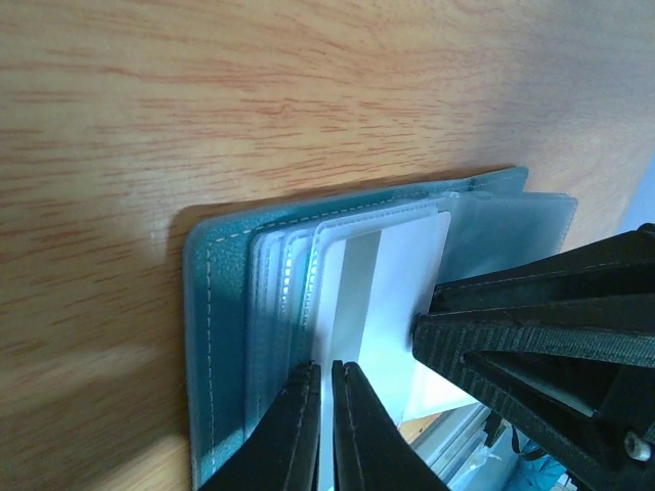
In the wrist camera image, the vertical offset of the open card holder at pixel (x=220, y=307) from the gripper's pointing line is 2.7 cm up.
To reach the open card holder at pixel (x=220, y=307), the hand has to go left.
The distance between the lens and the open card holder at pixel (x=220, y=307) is 7.7 cm.
